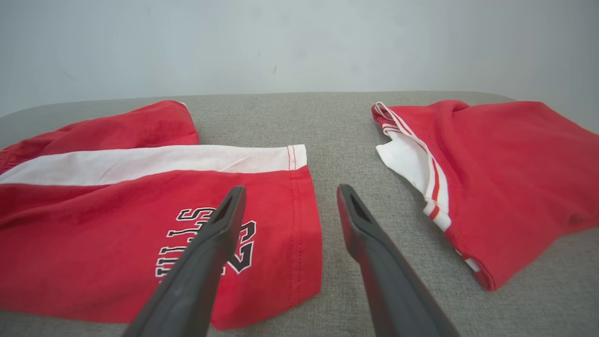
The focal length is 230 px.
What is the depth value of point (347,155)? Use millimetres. about 217 millimetres
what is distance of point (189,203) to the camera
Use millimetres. about 168 millimetres
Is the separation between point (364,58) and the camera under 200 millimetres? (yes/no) no
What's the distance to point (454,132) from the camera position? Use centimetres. about 19.4 centimetres
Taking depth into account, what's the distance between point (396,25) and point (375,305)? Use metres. about 0.519 metres
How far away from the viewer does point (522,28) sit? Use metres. about 0.395 metres
